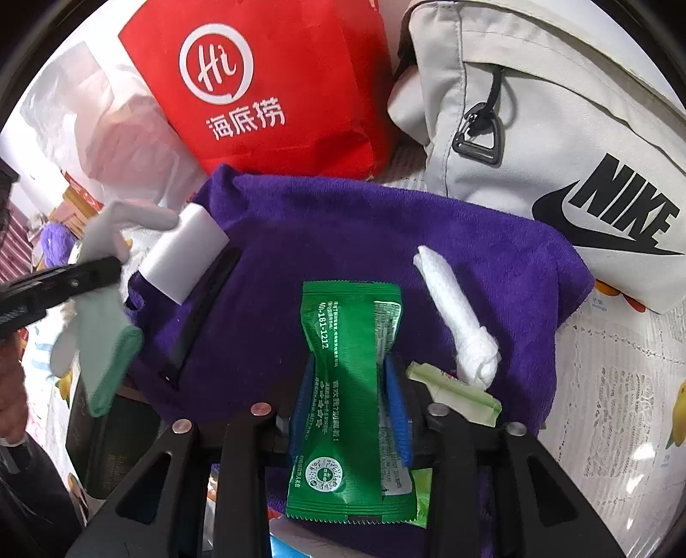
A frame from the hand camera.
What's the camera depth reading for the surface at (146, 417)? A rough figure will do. 6 inches
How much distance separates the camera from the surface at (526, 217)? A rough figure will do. 6 inches
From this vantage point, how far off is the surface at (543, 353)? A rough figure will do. 4 inches
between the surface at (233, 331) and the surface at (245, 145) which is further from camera the surface at (245, 145)
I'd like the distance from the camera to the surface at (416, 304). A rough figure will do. 6 inches
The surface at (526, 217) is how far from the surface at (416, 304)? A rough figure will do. 4 inches
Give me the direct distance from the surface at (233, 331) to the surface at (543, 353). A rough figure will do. 8 inches
